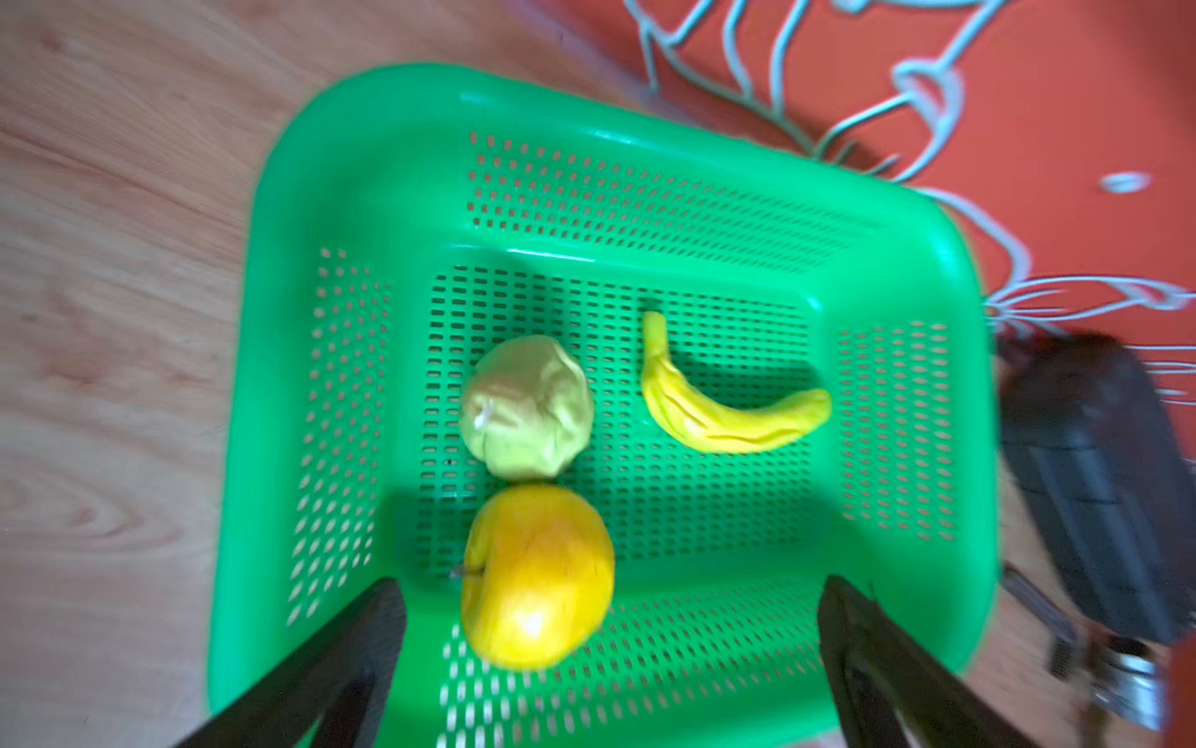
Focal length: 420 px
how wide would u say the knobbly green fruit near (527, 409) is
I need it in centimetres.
6.5 centimeters
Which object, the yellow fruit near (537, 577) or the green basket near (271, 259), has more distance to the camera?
the yellow fruit
